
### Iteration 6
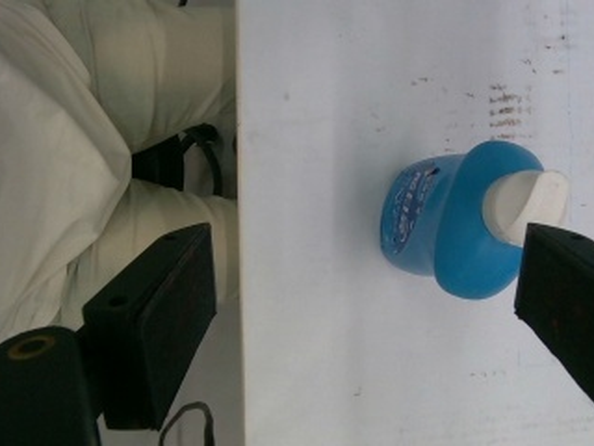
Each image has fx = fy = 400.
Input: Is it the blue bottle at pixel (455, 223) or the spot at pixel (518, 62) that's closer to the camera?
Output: blue bottle at pixel (455, 223)
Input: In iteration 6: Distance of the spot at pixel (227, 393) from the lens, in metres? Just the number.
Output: 1.057

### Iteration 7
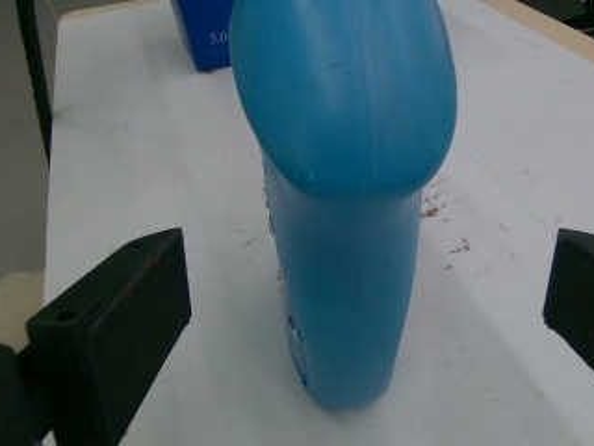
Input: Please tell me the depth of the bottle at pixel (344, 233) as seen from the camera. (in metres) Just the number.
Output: 0.099
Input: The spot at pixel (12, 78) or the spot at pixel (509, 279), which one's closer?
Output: spot at pixel (509, 279)
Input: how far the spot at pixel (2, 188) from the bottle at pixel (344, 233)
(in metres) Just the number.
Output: 1.416
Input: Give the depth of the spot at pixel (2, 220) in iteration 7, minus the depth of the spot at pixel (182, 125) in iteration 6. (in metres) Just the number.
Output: 0.590

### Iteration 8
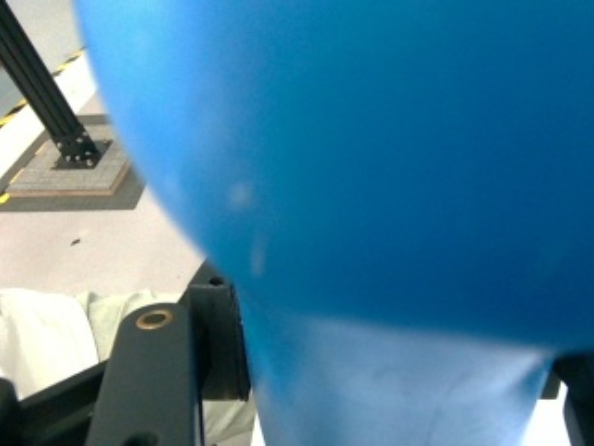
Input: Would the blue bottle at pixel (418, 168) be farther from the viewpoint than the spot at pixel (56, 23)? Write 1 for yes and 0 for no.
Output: 0
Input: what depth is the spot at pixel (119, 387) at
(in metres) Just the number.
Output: 0.060

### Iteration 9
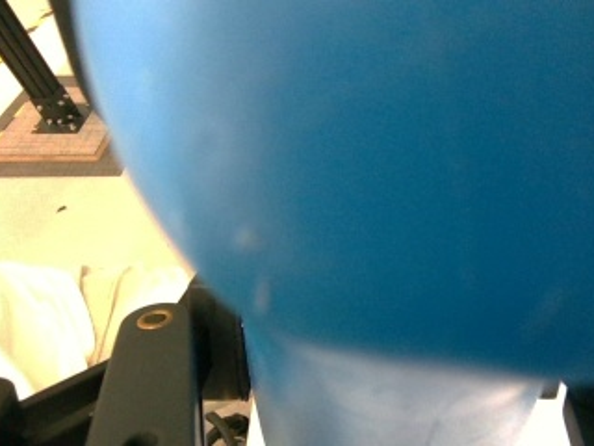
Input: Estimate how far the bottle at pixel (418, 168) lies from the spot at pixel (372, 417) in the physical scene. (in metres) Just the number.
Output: 0.050
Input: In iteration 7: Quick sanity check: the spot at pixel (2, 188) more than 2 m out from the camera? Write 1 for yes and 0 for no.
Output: 0
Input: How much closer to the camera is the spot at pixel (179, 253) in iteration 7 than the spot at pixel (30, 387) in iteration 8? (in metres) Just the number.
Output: 0.245
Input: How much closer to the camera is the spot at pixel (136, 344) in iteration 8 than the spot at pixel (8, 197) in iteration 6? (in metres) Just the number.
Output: 0.332
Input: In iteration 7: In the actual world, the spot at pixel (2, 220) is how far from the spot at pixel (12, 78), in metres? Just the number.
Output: 0.835
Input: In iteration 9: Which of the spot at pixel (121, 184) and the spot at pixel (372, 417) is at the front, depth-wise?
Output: spot at pixel (372, 417)
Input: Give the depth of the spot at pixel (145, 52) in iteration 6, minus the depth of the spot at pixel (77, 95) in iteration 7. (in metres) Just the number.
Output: 0.062
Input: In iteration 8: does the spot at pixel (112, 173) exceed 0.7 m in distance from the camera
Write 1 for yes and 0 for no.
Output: 1
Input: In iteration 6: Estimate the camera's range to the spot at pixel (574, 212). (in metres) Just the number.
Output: 0.355
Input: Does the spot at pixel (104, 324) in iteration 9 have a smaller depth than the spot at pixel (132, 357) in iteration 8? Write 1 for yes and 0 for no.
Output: 0
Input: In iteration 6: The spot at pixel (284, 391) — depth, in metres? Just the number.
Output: 0.361
